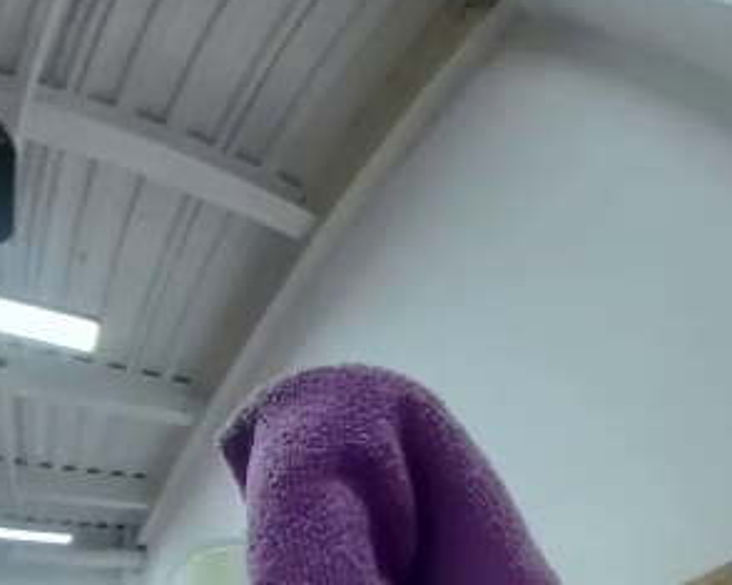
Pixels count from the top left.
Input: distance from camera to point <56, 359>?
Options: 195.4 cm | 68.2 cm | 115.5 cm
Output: 195.4 cm
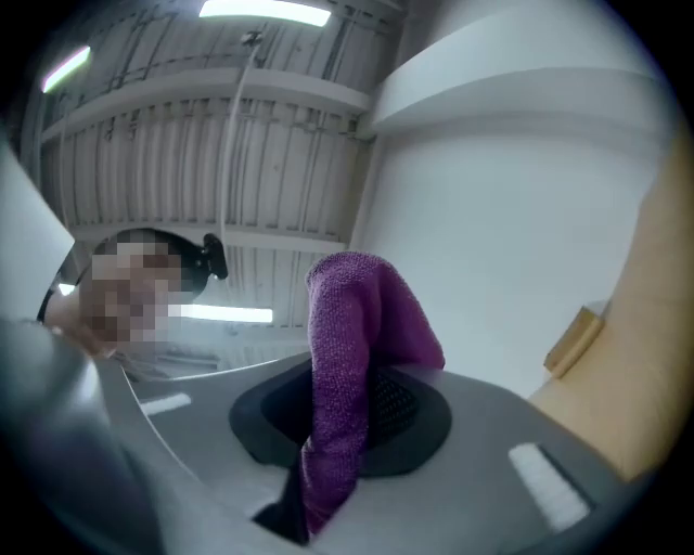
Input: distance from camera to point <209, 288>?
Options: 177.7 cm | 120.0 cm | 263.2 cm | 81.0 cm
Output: 177.7 cm
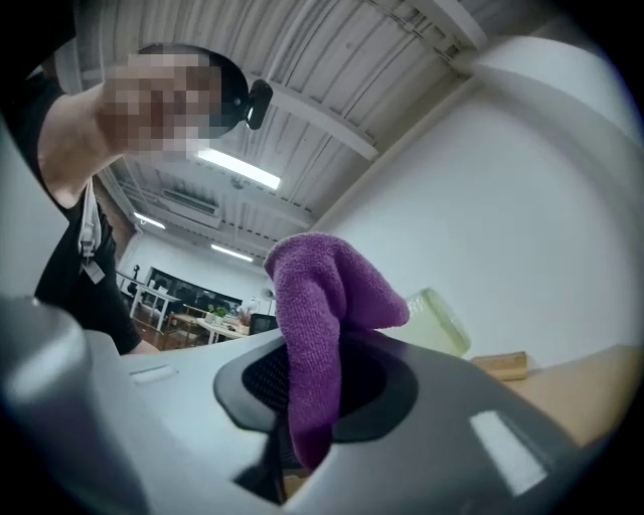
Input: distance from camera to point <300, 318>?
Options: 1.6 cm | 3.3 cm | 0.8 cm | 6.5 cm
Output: 6.5 cm
